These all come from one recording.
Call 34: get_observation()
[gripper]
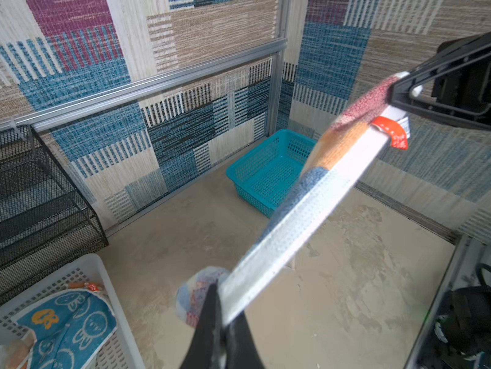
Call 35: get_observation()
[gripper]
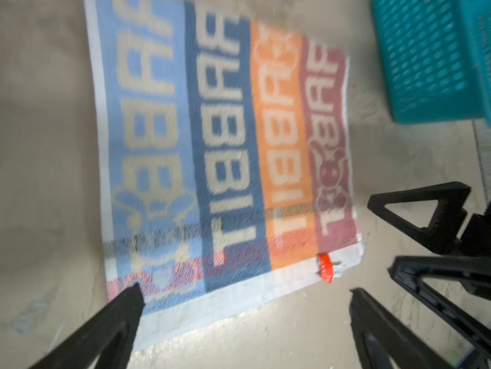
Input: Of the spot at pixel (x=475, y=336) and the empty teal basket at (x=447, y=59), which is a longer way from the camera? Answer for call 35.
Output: empty teal basket at (x=447, y=59)
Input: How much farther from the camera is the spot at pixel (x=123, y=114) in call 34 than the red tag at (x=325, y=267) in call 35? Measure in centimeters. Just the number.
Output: 29.6
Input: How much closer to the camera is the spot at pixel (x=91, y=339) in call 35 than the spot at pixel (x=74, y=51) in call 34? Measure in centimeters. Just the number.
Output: 31.9
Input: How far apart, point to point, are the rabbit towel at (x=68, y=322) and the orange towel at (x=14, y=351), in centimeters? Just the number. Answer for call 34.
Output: 9.3
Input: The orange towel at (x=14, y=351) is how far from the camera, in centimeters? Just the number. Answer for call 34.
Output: 37.4
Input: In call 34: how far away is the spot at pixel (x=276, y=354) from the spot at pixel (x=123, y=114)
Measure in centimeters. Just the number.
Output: 65.7
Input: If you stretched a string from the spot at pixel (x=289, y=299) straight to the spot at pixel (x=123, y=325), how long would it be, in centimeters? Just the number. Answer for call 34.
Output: 37.5
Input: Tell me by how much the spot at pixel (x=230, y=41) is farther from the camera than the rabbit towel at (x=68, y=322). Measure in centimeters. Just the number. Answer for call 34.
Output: 22.0
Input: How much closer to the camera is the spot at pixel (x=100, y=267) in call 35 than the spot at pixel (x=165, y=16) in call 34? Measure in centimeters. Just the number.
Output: 32.9
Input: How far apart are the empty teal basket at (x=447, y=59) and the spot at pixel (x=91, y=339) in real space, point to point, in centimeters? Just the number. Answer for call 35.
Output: 37.6
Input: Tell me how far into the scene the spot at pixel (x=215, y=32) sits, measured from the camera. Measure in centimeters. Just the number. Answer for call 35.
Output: 19.9
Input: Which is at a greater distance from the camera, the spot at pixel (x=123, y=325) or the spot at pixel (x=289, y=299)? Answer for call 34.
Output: spot at pixel (x=289, y=299)
